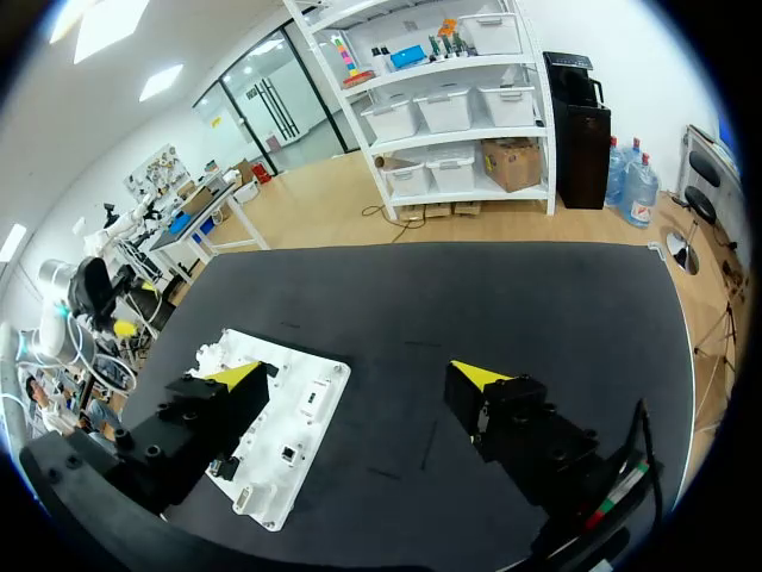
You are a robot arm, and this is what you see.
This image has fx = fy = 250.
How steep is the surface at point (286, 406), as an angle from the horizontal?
Roughly 1 deg.
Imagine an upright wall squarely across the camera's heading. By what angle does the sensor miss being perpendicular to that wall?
Roughly 44 deg.
